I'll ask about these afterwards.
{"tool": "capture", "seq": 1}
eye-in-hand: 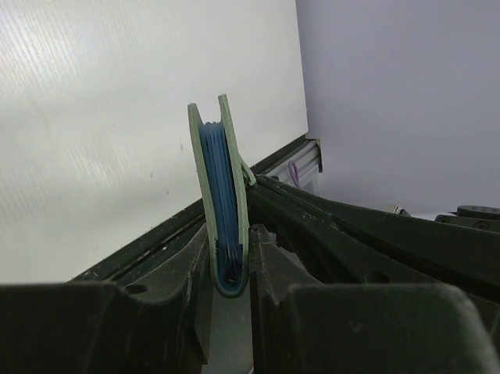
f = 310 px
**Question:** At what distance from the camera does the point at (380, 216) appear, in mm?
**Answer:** 140 millimetres, roughly.

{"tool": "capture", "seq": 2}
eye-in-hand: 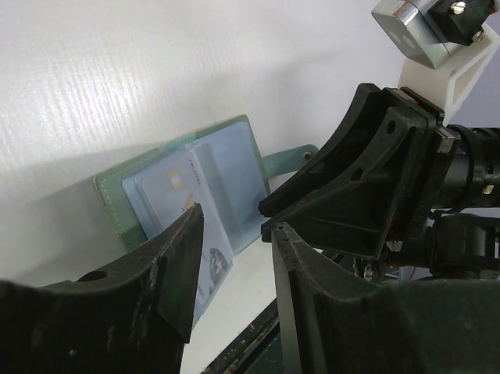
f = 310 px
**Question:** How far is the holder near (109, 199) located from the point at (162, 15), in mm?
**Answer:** Around 130 millimetres.

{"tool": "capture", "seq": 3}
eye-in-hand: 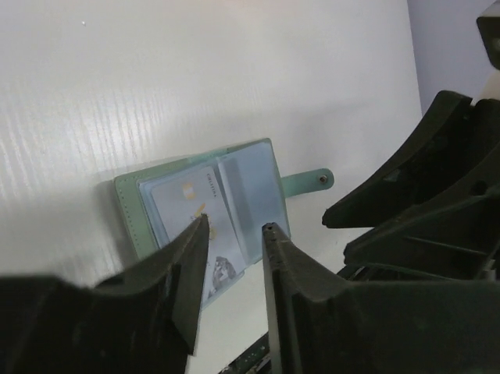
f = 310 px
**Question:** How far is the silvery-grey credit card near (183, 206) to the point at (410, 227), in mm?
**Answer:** Straight line: 150 millimetres.

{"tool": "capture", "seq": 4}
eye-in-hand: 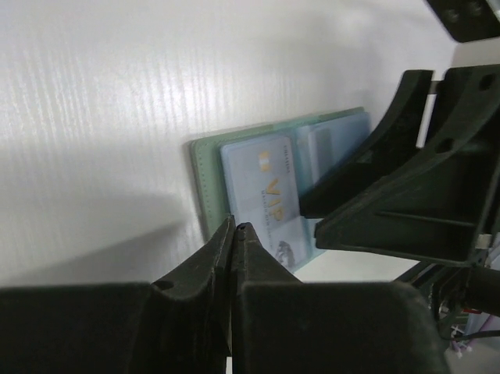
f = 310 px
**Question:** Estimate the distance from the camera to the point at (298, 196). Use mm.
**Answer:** Roughly 208 millimetres.

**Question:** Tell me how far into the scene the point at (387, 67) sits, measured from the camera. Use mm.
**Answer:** It's roughly 276 millimetres from the lens.

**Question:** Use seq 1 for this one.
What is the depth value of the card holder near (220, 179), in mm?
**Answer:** Looks like 116 millimetres.

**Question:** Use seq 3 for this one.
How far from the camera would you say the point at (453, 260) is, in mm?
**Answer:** Somewhere near 191 millimetres.

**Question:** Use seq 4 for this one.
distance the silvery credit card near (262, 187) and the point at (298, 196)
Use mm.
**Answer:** About 31 millimetres, straight-line.

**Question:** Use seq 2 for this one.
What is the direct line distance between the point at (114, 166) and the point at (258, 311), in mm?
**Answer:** That's roughly 177 millimetres.

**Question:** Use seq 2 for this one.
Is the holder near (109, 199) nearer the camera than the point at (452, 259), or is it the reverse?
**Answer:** the holder near (109, 199)

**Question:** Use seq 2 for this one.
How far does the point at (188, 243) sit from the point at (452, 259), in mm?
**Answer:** ~393 millimetres

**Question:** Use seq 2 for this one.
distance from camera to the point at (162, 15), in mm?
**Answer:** Somewhere near 206 millimetres.

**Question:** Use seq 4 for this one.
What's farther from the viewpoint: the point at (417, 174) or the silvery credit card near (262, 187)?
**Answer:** The silvery credit card near (262, 187) is the farther one.

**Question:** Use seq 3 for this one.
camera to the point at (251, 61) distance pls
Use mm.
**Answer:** About 286 millimetres.

